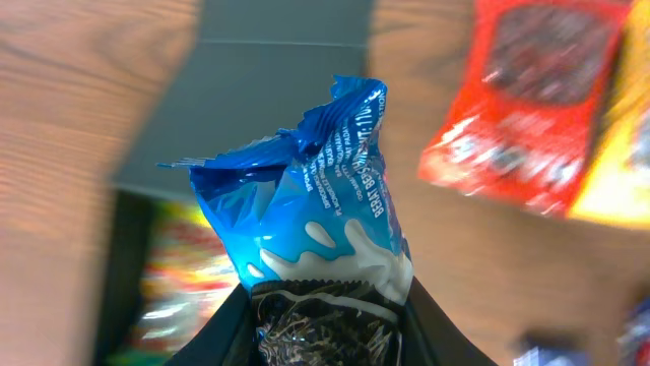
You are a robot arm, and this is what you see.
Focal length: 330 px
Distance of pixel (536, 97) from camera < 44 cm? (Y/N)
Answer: Y
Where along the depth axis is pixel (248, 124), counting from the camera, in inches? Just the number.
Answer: 11
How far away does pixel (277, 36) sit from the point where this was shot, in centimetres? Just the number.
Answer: 34
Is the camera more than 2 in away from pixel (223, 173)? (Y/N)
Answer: Y
